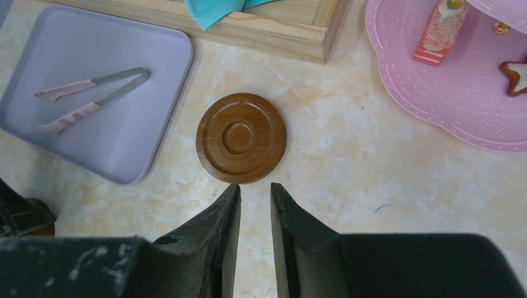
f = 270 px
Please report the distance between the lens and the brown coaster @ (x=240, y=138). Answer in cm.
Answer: It's about 32.0 centimeters away.
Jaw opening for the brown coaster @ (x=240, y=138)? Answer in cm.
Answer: I'd estimate 11.0 centimeters.
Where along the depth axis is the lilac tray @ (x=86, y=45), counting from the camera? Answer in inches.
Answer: Estimated at 16.3 inches.
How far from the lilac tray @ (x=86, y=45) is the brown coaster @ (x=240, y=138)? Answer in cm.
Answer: That's roughly 30.6 centimeters.
